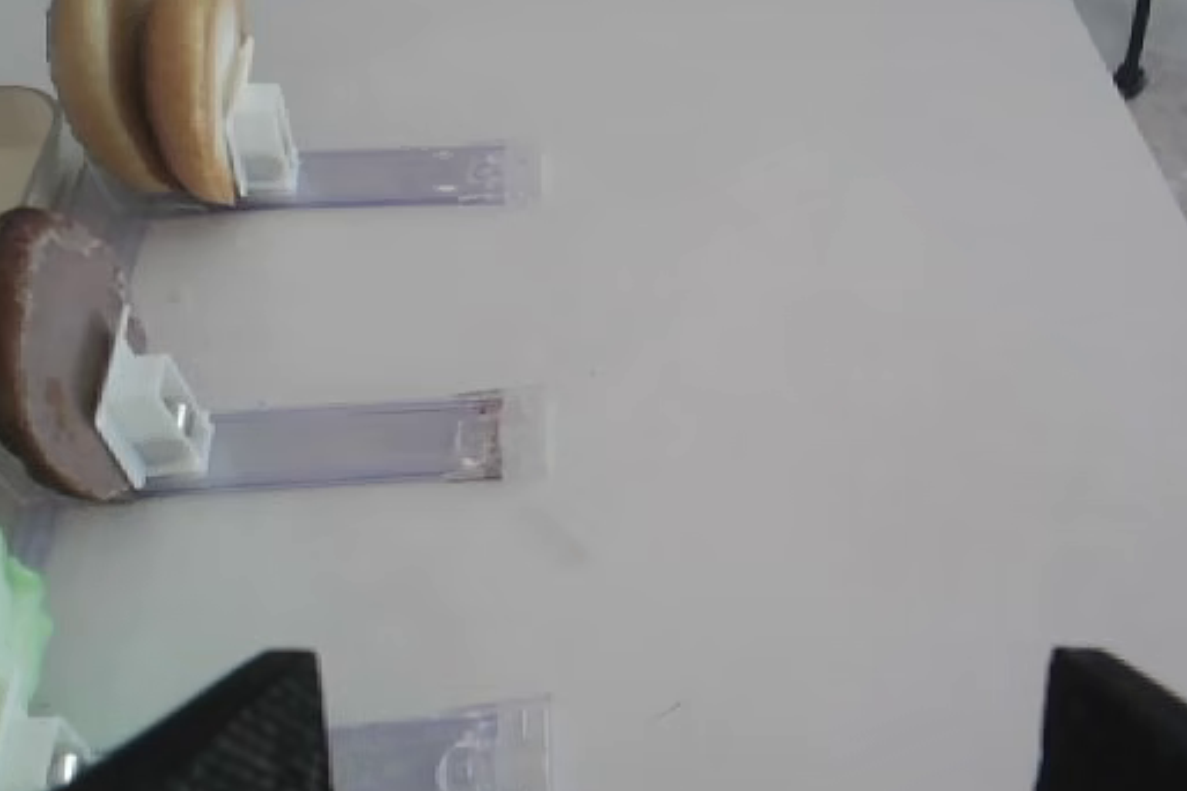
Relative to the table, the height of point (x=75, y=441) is 4.7 cm.
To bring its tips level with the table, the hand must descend 20.3 cm.
